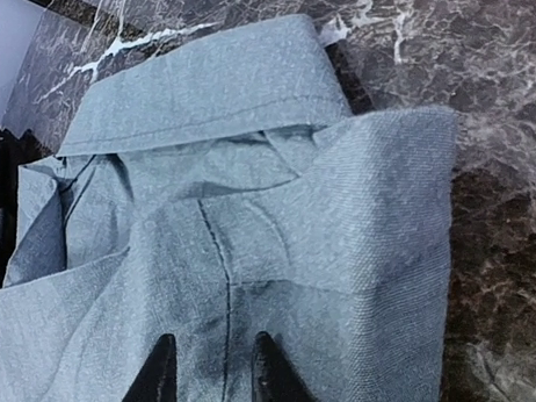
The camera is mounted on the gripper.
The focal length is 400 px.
For the arm to point straight at the collar at pixel (201, 88), its up/down shift in the gripper's own frame is 4.9 cm up.
The arm's lateral step to align the jaws with the collar at pixel (201, 88) is 0.5 cm to the left.
The remaining forward travel before the fingers are even with the collar at pixel (201, 88) is 6.1 cm.
